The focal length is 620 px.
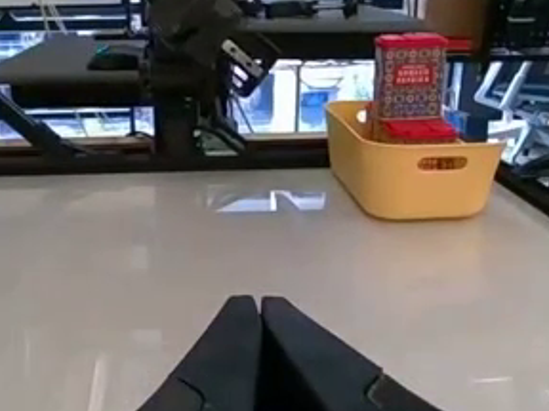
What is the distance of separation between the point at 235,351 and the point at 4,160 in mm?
709

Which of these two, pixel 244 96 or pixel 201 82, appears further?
pixel 201 82

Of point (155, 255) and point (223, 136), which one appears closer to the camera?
point (155, 255)

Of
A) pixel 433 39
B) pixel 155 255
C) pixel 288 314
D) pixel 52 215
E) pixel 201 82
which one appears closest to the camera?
pixel 288 314

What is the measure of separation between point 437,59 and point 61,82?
0.73 metres

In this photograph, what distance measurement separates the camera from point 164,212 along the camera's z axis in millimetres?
613

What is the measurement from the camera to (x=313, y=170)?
0.76 meters

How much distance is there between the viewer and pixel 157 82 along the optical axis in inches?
27.76

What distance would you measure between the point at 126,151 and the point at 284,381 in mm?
707

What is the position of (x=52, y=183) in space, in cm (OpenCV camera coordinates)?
(-25.5, -2.5, 68.2)

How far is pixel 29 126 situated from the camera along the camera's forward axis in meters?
0.72

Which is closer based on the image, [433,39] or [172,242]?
[172,242]

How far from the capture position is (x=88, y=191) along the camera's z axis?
0.66 m

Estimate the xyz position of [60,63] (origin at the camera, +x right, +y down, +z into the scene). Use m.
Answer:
(-0.438, -0.290, 1.218)

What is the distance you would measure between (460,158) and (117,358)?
0.37 m

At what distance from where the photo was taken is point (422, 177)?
1.916 ft

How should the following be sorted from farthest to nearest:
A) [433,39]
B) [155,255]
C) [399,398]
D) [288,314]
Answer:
[433,39] > [155,255] > [288,314] > [399,398]

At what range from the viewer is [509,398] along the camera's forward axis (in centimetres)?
36.9

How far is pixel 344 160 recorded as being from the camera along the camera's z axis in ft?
2.17

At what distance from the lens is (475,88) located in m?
3.21

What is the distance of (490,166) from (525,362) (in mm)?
235

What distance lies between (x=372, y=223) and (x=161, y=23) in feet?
0.88

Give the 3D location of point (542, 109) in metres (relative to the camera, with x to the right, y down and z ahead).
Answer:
(1.331, -0.483, 3.287)
